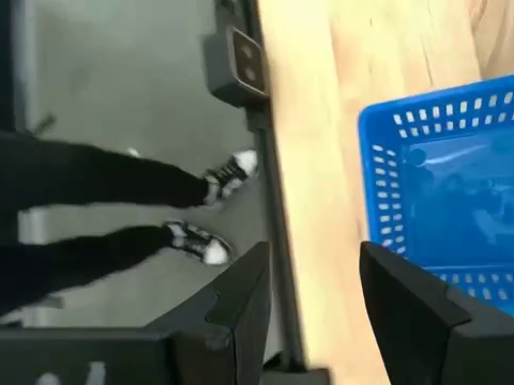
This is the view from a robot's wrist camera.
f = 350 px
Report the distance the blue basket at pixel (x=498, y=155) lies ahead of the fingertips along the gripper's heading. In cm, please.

11.1

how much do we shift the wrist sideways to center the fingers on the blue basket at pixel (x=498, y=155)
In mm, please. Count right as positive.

118

